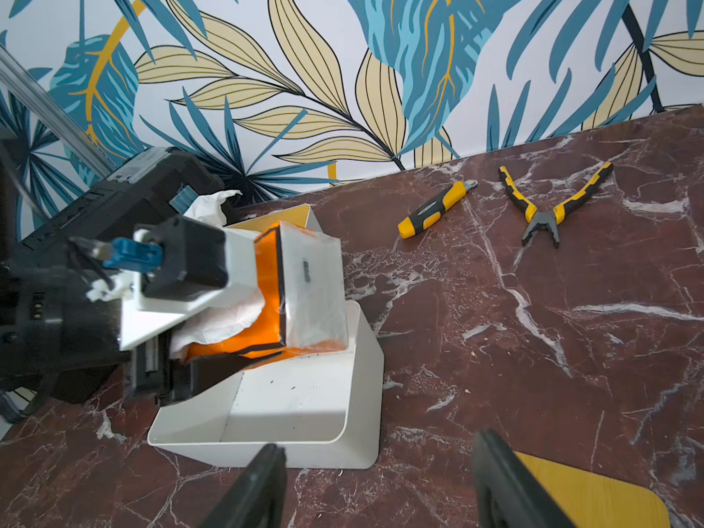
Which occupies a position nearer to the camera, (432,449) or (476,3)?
(432,449)

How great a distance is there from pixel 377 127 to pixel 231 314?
50.4 cm

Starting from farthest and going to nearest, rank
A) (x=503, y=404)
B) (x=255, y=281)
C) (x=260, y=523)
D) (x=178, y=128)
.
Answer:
1. (x=178, y=128)
2. (x=503, y=404)
3. (x=255, y=281)
4. (x=260, y=523)

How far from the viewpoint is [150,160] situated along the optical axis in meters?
0.62

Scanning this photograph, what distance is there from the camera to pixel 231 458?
13.49 inches

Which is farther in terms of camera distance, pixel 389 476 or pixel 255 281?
pixel 389 476

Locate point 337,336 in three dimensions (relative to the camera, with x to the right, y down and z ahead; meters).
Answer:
(-0.010, 0.052, 0.256)

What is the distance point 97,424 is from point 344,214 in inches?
19.07

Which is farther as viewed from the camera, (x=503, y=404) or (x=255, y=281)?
(x=503, y=404)

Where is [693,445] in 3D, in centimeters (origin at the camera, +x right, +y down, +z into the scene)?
(27.3, 13.6, 24.0)

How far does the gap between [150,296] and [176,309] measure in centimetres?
1.4

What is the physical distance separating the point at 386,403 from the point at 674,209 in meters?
0.41

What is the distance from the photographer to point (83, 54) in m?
0.64

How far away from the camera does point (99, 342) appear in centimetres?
20.6

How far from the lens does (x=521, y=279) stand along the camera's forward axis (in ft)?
1.28

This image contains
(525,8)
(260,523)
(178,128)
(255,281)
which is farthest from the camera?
(178,128)

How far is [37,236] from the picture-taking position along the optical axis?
580mm

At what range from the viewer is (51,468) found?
49.4 centimetres

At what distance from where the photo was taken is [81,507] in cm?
43.3

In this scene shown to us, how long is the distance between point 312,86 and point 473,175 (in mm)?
325

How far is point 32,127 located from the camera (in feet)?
2.35

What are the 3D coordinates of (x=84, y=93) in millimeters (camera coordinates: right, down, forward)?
(-533, -321, 698)

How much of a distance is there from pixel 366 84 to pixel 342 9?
10.8 cm
